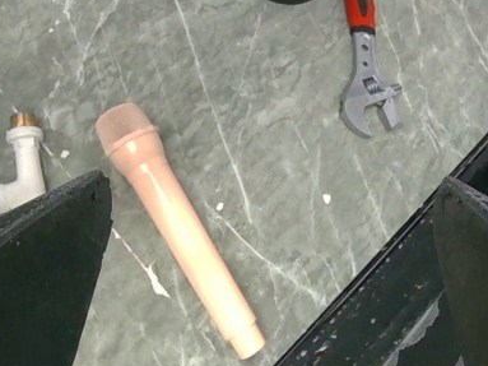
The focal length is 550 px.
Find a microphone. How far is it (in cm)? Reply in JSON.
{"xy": [128, 135], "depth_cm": 45.2}
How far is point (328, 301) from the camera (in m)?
0.51
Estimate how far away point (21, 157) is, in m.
0.44
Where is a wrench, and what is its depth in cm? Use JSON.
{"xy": [372, 93], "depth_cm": 59.0}
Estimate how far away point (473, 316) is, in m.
0.12
